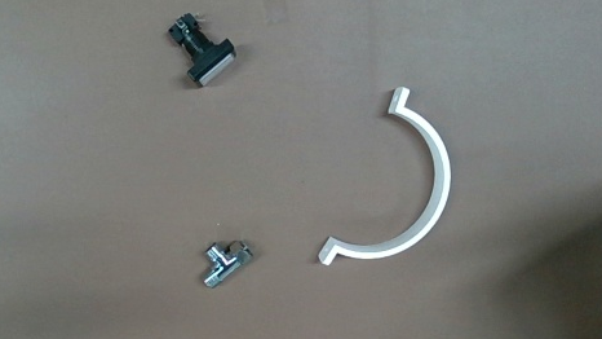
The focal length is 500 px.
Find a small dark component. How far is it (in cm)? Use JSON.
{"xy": [211, 57], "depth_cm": 46.9}
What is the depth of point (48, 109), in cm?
50.6
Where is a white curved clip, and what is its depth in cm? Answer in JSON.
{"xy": [333, 246], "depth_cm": 52.3}
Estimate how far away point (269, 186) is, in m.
0.525
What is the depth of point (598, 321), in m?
0.560
